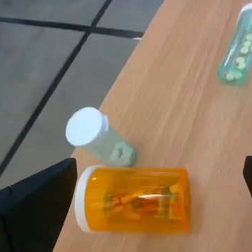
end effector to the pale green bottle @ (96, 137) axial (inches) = 1
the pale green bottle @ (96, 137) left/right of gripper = left
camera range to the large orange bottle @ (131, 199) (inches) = 5
